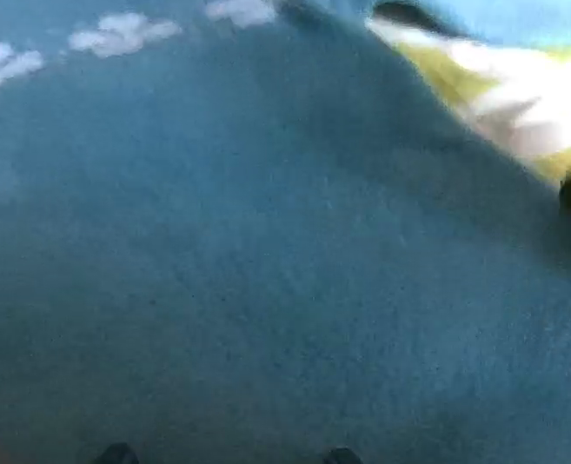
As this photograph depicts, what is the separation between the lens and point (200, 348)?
185mm

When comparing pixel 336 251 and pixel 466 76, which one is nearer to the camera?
pixel 336 251

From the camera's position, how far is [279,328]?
19.4cm

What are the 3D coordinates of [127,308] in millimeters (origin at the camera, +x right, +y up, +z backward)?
(-48, -23, -192)

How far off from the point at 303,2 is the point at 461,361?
22.0 centimetres

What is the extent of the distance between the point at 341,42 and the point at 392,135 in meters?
0.072

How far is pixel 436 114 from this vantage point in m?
0.286

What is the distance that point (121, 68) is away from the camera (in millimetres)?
291

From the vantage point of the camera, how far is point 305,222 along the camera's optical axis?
8.99 inches

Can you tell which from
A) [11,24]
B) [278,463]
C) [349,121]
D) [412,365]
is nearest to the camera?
[278,463]

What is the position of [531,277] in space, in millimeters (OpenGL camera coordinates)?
(89, -15, -222)

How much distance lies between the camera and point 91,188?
23.0cm

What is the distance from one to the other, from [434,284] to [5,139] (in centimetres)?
17.6

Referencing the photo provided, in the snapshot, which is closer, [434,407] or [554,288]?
[434,407]

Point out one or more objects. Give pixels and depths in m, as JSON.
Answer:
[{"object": "teal knit sweater", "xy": [190, 248], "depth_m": 0.213}]

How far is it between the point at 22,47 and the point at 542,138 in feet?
0.877

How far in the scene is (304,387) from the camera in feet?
0.589

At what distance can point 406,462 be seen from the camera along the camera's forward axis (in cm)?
16.6
